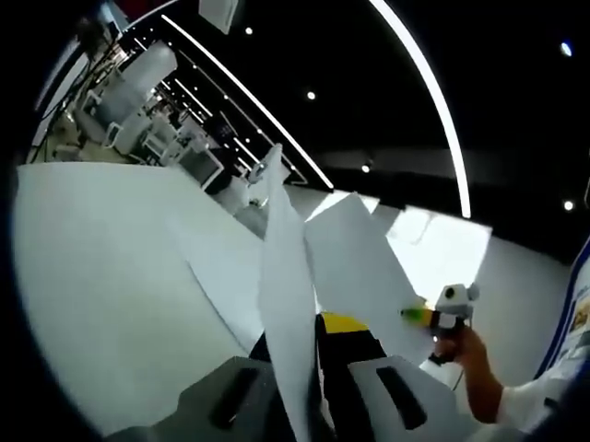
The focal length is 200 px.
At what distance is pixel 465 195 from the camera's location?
1.800 metres

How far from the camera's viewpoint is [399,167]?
2.839 metres

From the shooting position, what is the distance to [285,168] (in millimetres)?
6030

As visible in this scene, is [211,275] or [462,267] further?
[462,267]

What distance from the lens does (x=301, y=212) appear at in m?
5.527

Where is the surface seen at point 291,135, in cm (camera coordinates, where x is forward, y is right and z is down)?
(392.4, -45.4, -186.1)

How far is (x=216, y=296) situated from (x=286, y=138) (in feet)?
17.026

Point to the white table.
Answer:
[101, 276]

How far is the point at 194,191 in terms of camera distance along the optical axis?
2.282 feet

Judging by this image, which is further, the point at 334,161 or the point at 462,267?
the point at 334,161

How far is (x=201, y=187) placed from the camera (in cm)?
167.5

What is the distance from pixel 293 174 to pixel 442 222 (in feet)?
16.196

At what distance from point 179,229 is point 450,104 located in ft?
7.912

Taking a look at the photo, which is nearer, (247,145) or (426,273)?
(426,273)

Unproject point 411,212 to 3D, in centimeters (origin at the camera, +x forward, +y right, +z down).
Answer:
(317.6, 177.8, -16.4)

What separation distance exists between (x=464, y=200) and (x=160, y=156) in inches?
177.39

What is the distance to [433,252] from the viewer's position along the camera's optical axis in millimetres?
2431

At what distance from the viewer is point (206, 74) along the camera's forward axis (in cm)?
350.4
